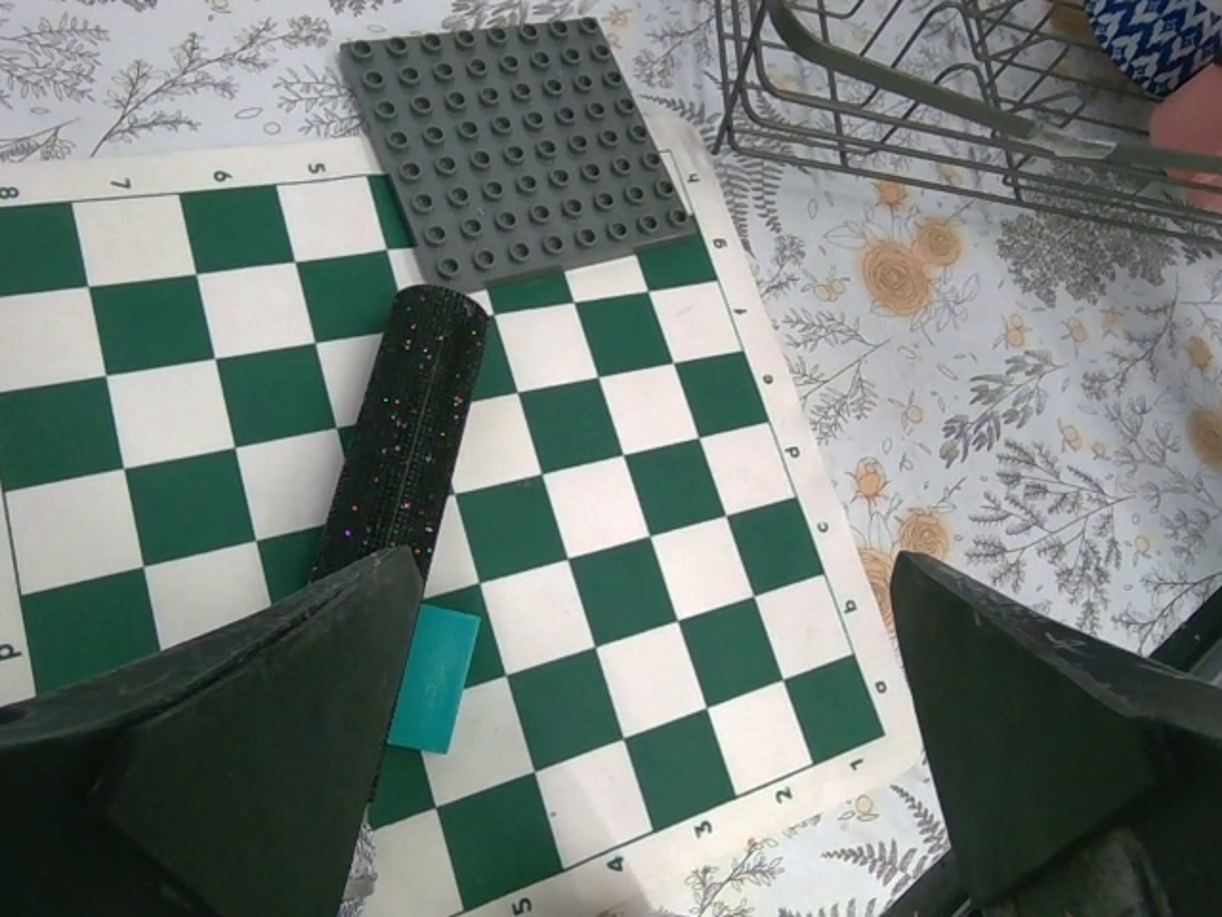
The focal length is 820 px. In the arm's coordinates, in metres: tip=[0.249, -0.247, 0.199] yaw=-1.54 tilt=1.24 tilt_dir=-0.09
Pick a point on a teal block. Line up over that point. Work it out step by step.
Teal block: pixel (449, 629)
Spot straight below the gripper: (500, 671)
Error right in the picture ~ -0.022 m
Error up in the picture ~ 0.013 m
Picture right, in the arm's axes = (cos(yaw), sin(yaw)) = (cos(-1.54), sin(-1.54)) = (0.031, -1.000)
Picture up, in the arm's axes = (-sin(yaw), cos(yaw)) = (1.000, 0.031)
Move = error right * picture right + error up * picture up = -0.022 * (0.031, -1.000) + 0.013 * (1.000, 0.031) = (0.012, 0.022) m
Goal = tip + move = (0.249, -0.247) + (0.012, 0.022) = (0.261, -0.225) m
Length of the move = sqrt(0.012**2 + 0.022**2) = 0.025 m
Lined up already (within 0.02 m)? 0.025 >= 0.02, so no
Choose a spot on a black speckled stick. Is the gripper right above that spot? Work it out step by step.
Black speckled stick: pixel (394, 488)
Spot straight below the gripper: (500, 671)
Error right in the picture ~ -0.046 m
Error up in the picture ~ 0.057 m
Picture right, in the arm's axes = (cos(yaw), sin(yaw)) = (cos(-1.54), sin(-1.54)) = (0.031, -1.000)
Picture up, in the arm's axes = (-sin(yaw), cos(yaw)) = (1.000, 0.031)
Move = error right * picture right + error up * picture up = -0.046 * (0.031, -1.000) + 0.057 * (1.000, 0.031) = (0.056, 0.048) m
Goal = tip + move = (0.249, -0.247) + (0.056, 0.048) = (0.305, -0.199) m
Length of the move = sqrt(0.056**2 + 0.048**2) = 0.074 m
Lined up (within 0.02 m)? 0.074 >= 0.02, so no
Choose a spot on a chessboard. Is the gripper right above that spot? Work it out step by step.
Chessboard: pixel (146, 297)
Spot straight below the gripper: (500, 671)
Error right in the picture ~ -0.146 m
Error up in the picture ~ 0.135 m
Picture right, in the arm's axes = (cos(yaw), sin(yaw)) = (cos(-1.54), sin(-1.54)) = (0.031, -1.000)
Picture up, in the arm's axes = (-sin(yaw), cos(yaw)) = (1.000, 0.031)
Move = error right * picture right + error up * picture up = -0.146 * (0.031, -1.000) + 0.135 * (1.000, 0.031) = (0.130, 0.150) m
Goal = tip + move = (0.249, -0.247) + (0.130, 0.150) = (0.379, -0.097) m
Length of the move = sqrt(0.130**2 + 0.150**2) = 0.198 m
Lined up (within 0.02 m)? 0.198 >= 0.02, so no
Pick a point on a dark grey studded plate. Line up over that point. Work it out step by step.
Dark grey studded plate: pixel (516, 151)
Spot straight below the gripper: (500, 671)
Error right in the picture ~ -0.011 m
Error up in the picture ~ 0.229 m
Picture right, in the arm's axes = (cos(yaw), sin(yaw)) = (cos(-1.54), sin(-1.54)) = (0.031, -1.000)
Picture up, in the arm's axes = (-sin(yaw), cos(yaw)) = (1.000, 0.031)
Move = error right * picture right + error up * picture up = -0.011 * (0.031, -1.000) + 0.229 * (1.000, 0.031) = (0.229, 0.018) m
Goal = tip + move = (0.249, -0.247) + (0.229, 0.018) = (0.478, -0.229) m
Length of the move = sqrt(0.229**2 + 0.018**2) = 0.230 m
Lined up already (within 0.02 m)? 0.230 >= 0.02, so no
